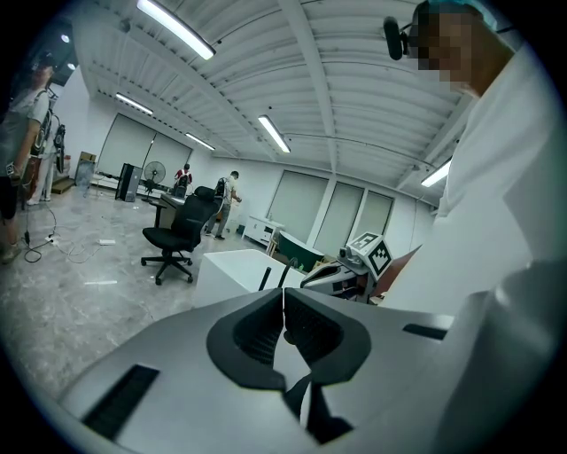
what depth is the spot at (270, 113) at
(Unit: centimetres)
213.3
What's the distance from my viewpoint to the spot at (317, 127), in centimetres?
218.0
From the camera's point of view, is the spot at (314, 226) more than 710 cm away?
no
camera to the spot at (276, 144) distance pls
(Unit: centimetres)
335.6
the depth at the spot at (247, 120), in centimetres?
252.2
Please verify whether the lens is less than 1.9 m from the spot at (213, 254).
yes
